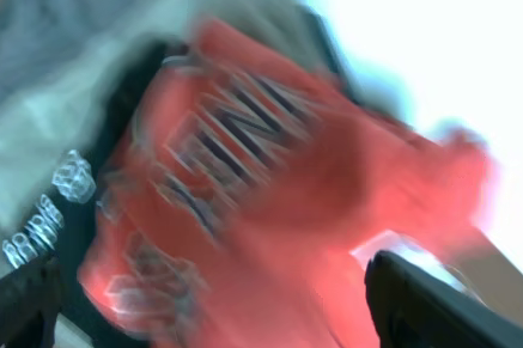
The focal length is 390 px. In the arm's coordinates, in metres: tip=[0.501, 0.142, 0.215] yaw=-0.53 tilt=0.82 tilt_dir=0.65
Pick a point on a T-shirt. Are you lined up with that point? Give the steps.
T-shirt: pixel (265, 176)
Where the gripper would land if lowered straight down: (128, 261)
Gap right in the picture ≈ 0.060 m
Gap up in the picture ≈ 0.042 m
Picture right, in the arm's axes = (cos(yaw), sin(yaw)) = (cos(-0.53), sin(-0.53)) = (0.863, -0.506)
Picture up, in the arm's axes = (-sin(yaw), cos(yaw)) = (0.506, 0.863)
Move = gap right * picture right + gap up * picture up = 0.060 * (0.863, -0.506) + 0.042 * (0.506, 0.863) = (0.073, 0.006) m
New position = tip + move = (0.501, 0.142) + (0.073, 0.006) = (0.574, 0.148) m
Distance to move = sqrt(0.073^2 + 0.006^2) = 0.073 m
Lined up (within 0.02 m)? 0.073 >= 0.02, so no
